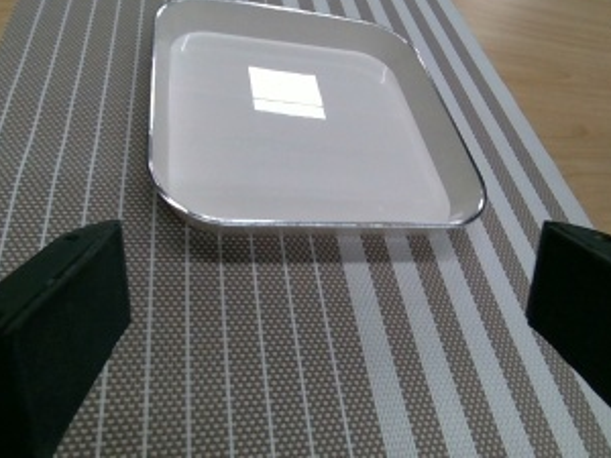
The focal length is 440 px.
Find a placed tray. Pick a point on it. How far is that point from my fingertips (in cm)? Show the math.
Where the fingertips would meet: pixel (327, 243), depth ≈ 11.4 cm
Placed tray: pixel (306, 141), depth ≈ 21.8 cm
Forward = object depth - fingertip depth = 21.8 - 11.4 = 10.4 cm
Right of the fingertips ≈ -0.1 cm
Down from the fingertips ≈ -4.3 cm
Straight-line distance = sqrt(forward^2 + right^2 + down^2) = sqrt(10.4^2 + (-0.1)^2 + (-4.3)^2) = 11.3 cm
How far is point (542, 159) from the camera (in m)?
0.26
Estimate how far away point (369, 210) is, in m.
0.20
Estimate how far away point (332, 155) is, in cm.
21.7
